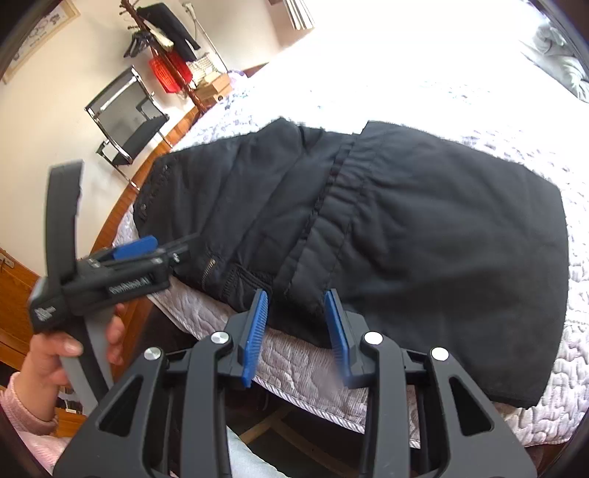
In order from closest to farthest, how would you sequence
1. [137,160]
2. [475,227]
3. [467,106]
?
[475,227] < [467,106] < [137,160]

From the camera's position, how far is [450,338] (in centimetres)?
11.7

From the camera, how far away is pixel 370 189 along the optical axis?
0.171 m

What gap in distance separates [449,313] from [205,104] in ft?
8.069

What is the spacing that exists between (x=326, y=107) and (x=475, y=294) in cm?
39.4

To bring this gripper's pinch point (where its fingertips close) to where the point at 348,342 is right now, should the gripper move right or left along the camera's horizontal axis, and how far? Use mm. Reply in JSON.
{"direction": "right", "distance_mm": 18}

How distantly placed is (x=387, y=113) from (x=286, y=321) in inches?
13.73

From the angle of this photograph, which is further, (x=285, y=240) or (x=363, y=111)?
(x=363, y=111)

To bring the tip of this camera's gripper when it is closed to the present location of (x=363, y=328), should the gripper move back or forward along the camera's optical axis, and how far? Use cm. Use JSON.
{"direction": "back", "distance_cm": 4.4}

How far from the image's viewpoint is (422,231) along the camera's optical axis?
144 mm

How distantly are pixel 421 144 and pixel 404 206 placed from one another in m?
0.073

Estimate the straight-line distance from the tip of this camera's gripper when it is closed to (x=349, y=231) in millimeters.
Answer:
70

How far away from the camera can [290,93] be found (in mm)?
465

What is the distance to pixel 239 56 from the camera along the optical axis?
184.0 centimetres

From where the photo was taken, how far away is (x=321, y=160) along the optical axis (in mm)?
237

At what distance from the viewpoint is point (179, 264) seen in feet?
0.534

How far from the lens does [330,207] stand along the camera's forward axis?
178mm

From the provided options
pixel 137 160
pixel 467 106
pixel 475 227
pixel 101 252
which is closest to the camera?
pixel 475 227

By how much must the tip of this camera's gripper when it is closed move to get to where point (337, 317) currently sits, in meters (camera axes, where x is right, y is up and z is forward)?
(0.017, 0.004, -0.036)

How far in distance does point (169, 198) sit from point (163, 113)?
1544 mm

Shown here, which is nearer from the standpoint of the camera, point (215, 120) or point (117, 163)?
point (215, 120)

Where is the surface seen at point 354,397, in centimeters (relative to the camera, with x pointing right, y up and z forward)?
(5.0, -13.3, 15.5)

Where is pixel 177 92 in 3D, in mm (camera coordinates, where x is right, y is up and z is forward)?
(-1086, 1376, 1526)

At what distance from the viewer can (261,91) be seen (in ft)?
1.796

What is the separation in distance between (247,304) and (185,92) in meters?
2.250

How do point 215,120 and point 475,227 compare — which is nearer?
point 475,227

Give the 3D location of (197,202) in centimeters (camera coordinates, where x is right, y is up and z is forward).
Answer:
(-13.7, 5.5, 29.3)
